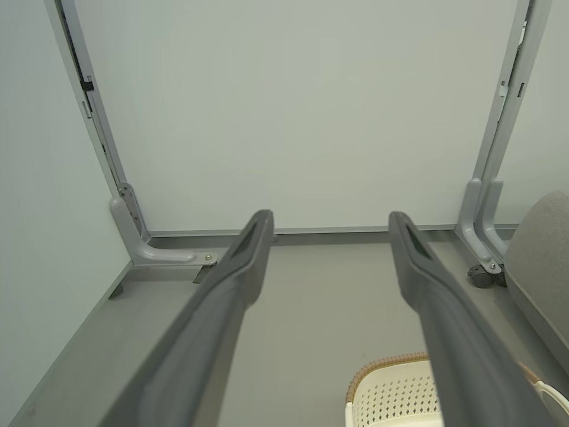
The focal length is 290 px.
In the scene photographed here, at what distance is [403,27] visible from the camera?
59.3cm

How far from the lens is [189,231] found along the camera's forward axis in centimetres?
89.7

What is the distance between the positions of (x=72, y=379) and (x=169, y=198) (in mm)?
444

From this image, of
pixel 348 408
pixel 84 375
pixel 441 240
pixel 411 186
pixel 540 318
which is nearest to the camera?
pixel 348 408

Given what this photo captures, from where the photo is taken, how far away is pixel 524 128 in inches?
26.83

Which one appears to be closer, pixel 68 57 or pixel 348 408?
pixel 348 408

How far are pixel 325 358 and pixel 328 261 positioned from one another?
0.988ft

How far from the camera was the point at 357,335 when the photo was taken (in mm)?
644

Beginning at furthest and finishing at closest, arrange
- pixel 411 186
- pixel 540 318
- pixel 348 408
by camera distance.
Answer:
pixel 411 186 > pixel 540 318 > pixel 348 408

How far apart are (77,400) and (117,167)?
0.511 meters

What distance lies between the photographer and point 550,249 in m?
0.490

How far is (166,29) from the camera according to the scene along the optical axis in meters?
0.626

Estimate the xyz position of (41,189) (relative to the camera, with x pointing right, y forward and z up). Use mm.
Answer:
(-408, 530, 41)

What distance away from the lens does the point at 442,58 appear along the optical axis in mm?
617

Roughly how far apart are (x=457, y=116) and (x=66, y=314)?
94.8 centimetres

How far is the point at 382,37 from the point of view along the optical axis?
605 millimetres

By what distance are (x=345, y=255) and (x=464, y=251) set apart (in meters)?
0.368

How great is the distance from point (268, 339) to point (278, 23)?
26.94 inches

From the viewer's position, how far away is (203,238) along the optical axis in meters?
0.948

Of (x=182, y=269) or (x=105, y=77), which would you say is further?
(x=182, y=269)

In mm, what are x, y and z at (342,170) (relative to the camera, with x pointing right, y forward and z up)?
(157, 772, 116)

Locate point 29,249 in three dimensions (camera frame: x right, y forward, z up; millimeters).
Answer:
(-410, 511, -59)

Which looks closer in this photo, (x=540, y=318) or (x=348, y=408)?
(x=348, y=408)
